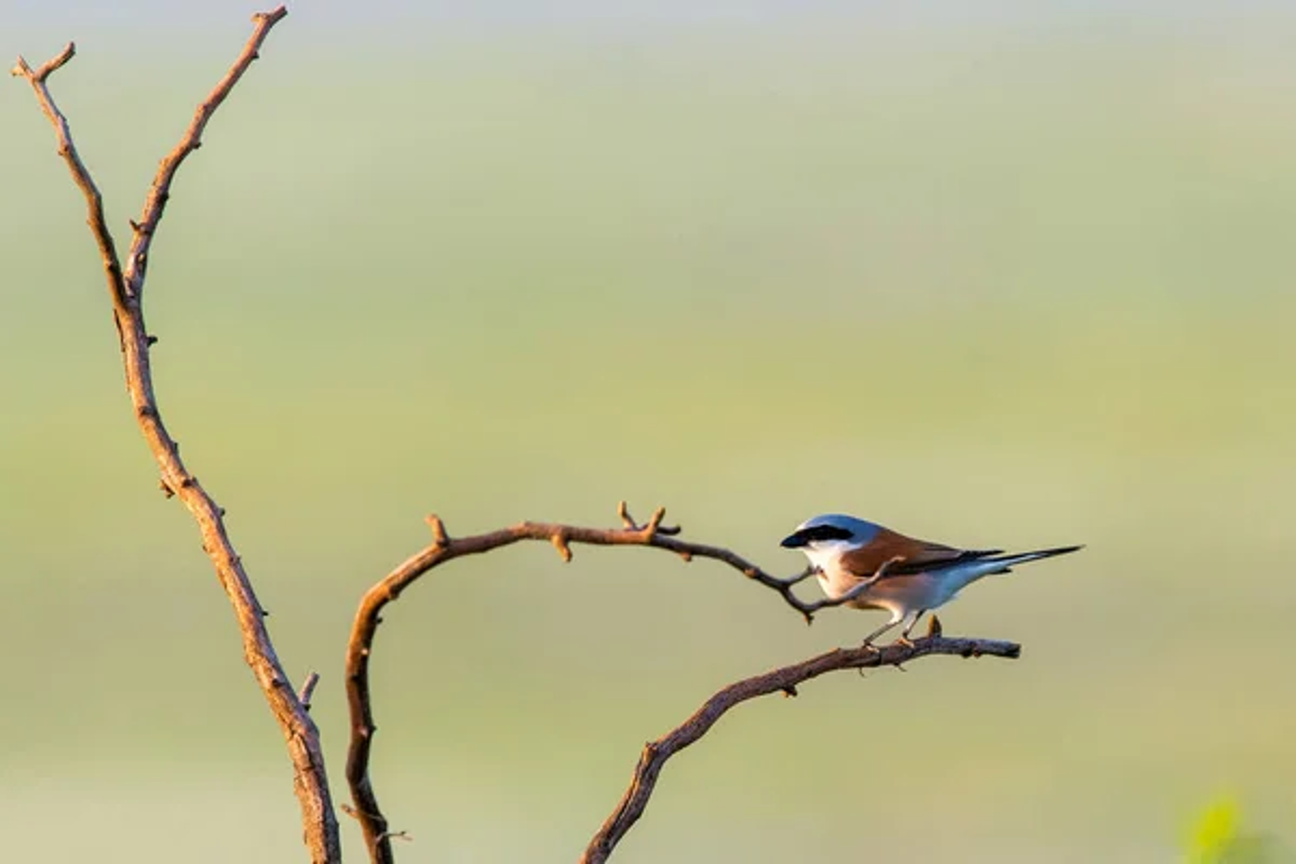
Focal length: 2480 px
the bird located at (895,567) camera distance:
1.34 metres
